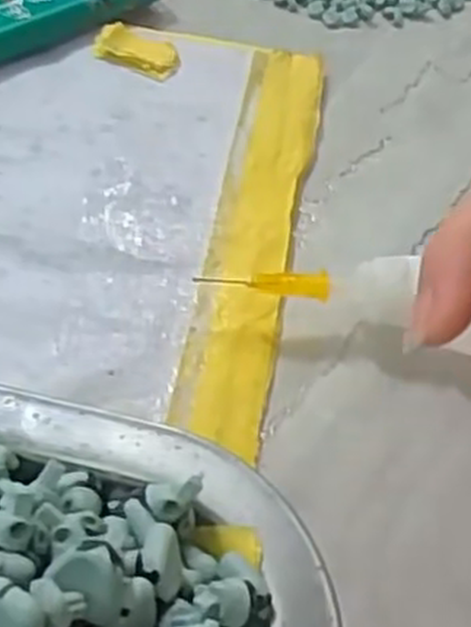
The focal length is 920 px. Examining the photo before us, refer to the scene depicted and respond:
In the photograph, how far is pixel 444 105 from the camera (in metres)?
0.272

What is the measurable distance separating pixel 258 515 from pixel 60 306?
2.78 inches

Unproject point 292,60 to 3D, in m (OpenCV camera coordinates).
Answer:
(0.017, -0.074, 0.267)

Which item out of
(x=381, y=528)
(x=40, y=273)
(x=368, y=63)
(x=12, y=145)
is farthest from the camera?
(x=368, y=63)

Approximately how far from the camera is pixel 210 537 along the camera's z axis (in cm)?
17.1

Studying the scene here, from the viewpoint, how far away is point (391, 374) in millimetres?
216

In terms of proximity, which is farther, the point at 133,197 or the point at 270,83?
the point at 270,83

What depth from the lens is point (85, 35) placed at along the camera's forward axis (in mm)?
261

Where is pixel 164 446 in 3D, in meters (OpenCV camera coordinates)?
(-0.014, 0.025, 0.178)

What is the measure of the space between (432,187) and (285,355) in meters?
0.071

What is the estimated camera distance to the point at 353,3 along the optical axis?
29.0 centimetres

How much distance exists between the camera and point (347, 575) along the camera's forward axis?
0.605 ft

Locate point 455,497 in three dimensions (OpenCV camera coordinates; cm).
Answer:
(4.6, 3.9, 19.9)

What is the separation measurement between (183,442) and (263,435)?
29 mm

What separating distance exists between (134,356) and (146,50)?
10.1 cm

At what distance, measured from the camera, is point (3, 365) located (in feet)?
0.660

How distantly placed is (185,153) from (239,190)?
19 millimetres

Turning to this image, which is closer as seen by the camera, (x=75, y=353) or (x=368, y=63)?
(x=75, y=353)

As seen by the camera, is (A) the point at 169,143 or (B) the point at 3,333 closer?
(B) the point at 3,333

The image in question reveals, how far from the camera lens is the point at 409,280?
208 millimetres

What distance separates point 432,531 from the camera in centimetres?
19.4

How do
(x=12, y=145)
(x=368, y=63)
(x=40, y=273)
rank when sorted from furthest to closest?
(x=368, y=63), (x=12, y=145), (x=40, y=273)
